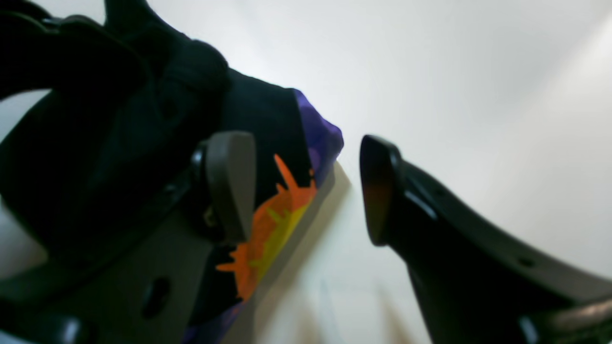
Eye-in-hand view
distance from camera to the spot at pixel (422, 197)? Depth: 7.4 cm.
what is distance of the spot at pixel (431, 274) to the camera The camera is 7.3 cm from the spot at pixel (431, 274).
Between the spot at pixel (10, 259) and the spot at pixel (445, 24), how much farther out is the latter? Looks like 7.3 cm.
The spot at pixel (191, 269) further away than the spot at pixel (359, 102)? no
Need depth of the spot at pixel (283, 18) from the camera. About 25.6 cm.
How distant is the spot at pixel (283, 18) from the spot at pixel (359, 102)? 11.6 cm or so.
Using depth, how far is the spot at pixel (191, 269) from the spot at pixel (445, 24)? Straight line: 30.4 cm.
